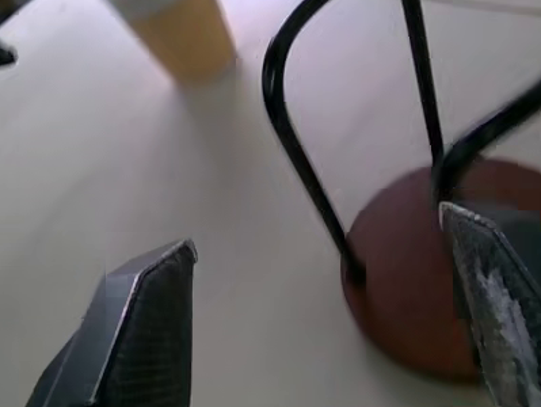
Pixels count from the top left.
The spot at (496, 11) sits 315 mm from the camera.
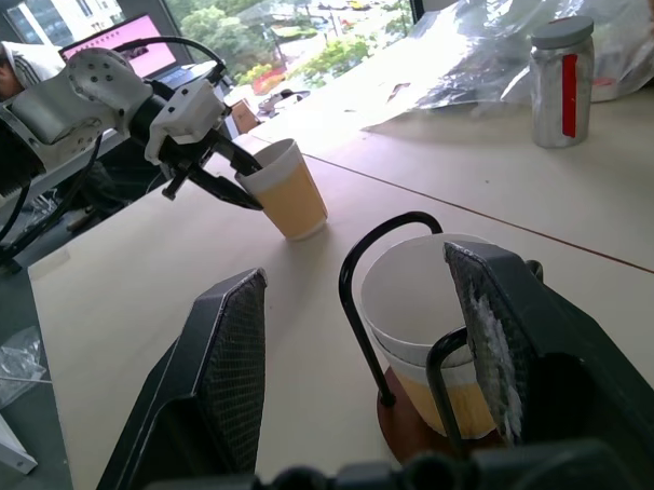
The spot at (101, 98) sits 339 mm from the camera.
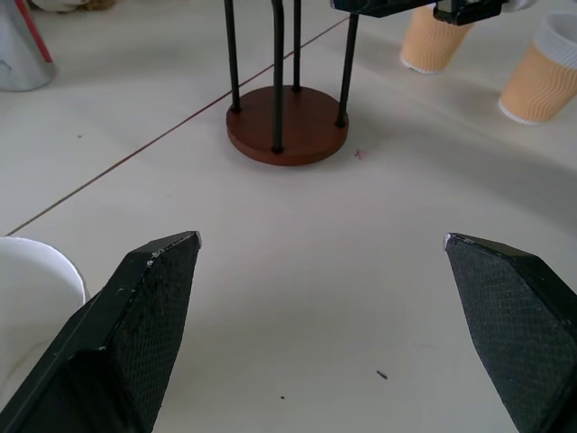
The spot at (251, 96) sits 314 mm from the camera.
